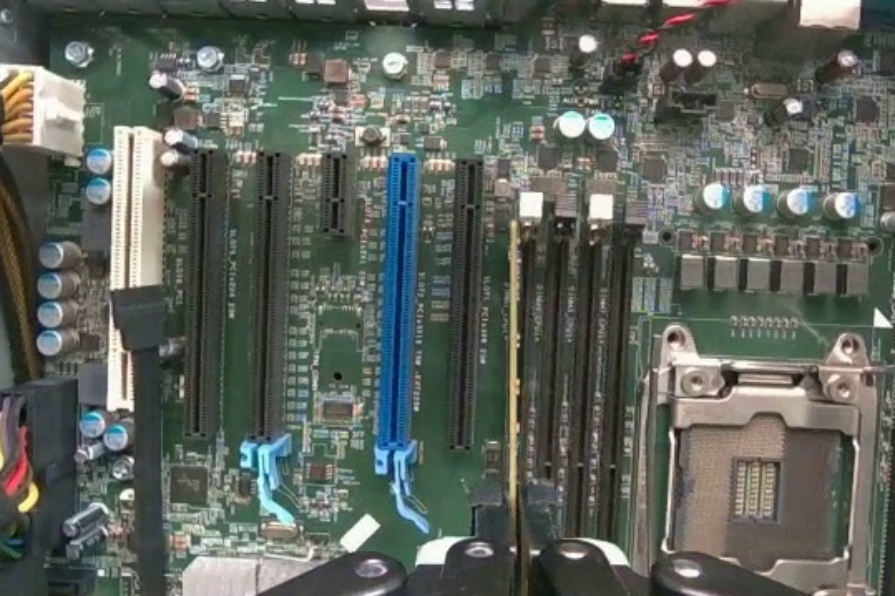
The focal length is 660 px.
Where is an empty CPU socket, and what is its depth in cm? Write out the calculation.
Pixel: (756, 480)
Edge pixels: (671, 459), (871, 469)
Apparent size = √((871 − 671)² + (469 − 459)²) = 200 px
Actual size ≈ 6.6 cm
Distance = focal length × actual size / apparent size = 660 × 6.6 / 200 = 21.8 cm
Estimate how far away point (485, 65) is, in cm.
20.6
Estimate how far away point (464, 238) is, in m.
0.202
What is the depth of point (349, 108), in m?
0.207
